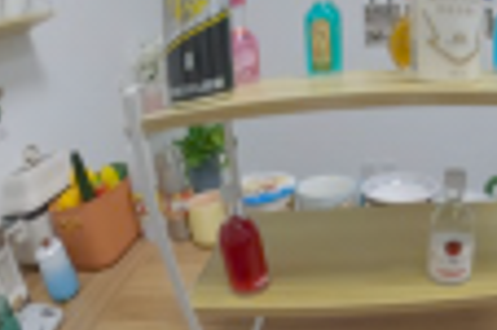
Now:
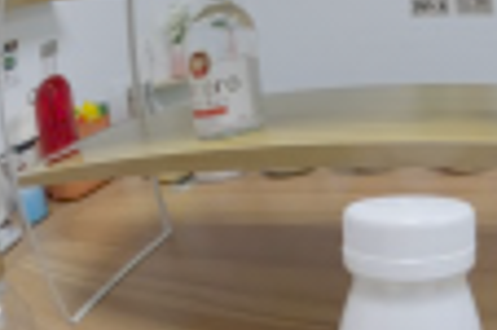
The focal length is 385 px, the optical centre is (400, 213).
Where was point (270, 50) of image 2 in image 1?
hidden
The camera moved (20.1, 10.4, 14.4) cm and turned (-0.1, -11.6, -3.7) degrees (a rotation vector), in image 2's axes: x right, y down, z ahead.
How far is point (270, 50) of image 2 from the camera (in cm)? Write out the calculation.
Match in image 1: hidden, so can't triangulate
Depth ≈ 190.5 cm
